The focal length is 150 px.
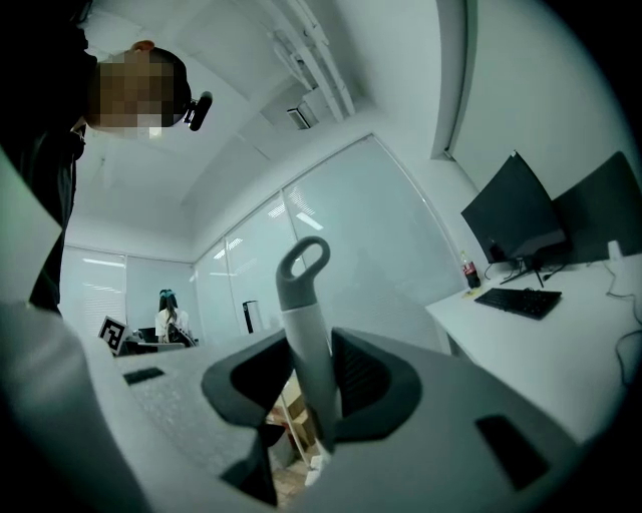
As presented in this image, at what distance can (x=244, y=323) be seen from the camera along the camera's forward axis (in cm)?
163.1

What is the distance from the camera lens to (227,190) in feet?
6.944

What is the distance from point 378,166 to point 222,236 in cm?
217.0

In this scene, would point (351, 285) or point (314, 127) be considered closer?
point (351, 285)

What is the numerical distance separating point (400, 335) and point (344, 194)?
4.025 ft

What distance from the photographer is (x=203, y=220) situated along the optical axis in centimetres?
236.0

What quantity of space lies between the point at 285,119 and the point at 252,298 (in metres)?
2.546

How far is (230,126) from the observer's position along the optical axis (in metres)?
1.561

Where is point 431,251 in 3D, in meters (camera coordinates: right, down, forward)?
(0.815, -0.025, 0.939)

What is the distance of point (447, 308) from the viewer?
2.176 ft

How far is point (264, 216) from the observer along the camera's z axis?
5.517 ft

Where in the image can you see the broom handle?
(304, 311)

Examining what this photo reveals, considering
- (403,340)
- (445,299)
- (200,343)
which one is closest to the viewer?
(445,299)

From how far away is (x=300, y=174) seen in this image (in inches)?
59.39

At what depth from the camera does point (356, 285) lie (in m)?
1.150

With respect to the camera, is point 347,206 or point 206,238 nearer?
point 347,206

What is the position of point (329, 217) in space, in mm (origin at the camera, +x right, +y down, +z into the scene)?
(102, -333, 1318)

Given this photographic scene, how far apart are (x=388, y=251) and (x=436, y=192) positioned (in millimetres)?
609
